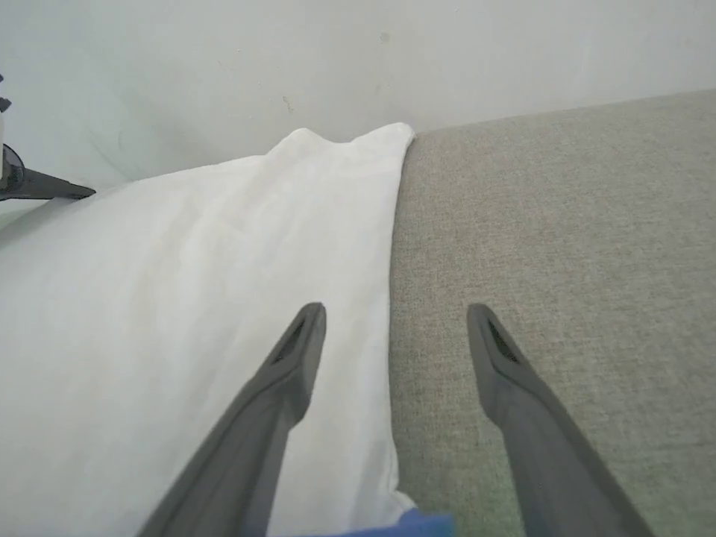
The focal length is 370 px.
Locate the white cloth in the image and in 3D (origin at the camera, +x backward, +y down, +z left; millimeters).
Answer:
(183, 298), at (-190, 15, 84)

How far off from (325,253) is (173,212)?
0.133 metres

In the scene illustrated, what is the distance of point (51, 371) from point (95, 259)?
9.3 centimetres

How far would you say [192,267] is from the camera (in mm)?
208

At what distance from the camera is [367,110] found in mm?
460

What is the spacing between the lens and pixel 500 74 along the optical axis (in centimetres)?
41.5

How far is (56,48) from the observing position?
445 mm

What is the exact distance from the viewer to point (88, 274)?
0.234m

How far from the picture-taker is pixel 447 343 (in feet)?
0.449

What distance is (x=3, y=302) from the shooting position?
0.770 feet

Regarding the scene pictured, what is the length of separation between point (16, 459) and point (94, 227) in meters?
0.189

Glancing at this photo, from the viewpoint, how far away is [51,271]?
0.815ft

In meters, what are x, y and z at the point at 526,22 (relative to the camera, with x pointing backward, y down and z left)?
(-0.380, -0.258, -0.176)

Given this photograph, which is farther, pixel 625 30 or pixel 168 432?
pixel 625 30

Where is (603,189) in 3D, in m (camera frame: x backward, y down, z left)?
(-0.195, -0.045, -0.138)

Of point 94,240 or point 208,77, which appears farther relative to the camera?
point 208,77

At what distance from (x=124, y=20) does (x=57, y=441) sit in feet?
1.469

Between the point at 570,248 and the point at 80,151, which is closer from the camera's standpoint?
the point at 570,248
